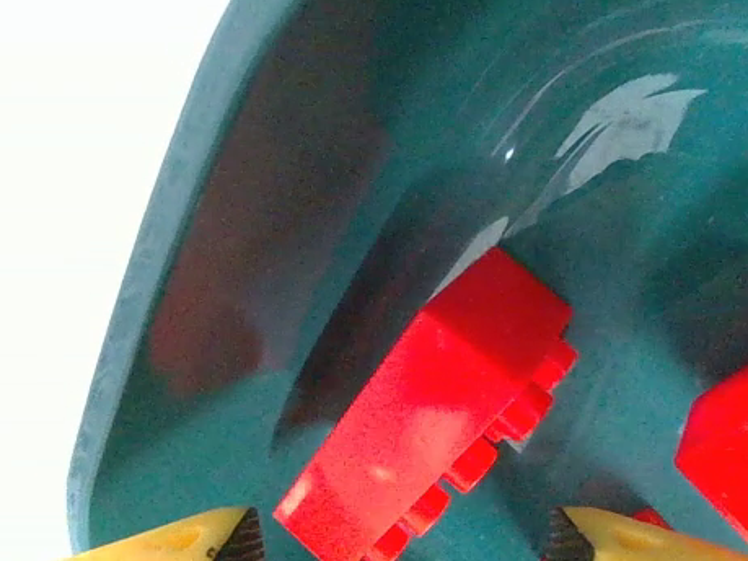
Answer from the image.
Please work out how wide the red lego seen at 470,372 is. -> 26 mm.
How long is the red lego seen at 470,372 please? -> 67 mm.
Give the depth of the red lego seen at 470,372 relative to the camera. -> 95 mm.
